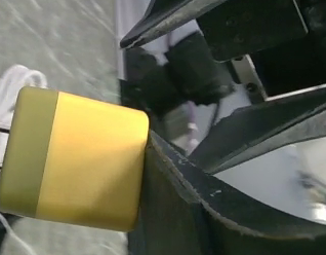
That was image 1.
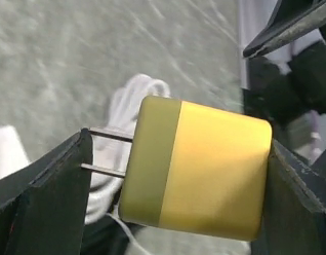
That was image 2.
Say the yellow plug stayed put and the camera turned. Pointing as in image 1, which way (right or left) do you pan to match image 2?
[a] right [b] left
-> [b]
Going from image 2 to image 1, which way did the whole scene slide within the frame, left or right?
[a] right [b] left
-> [b]
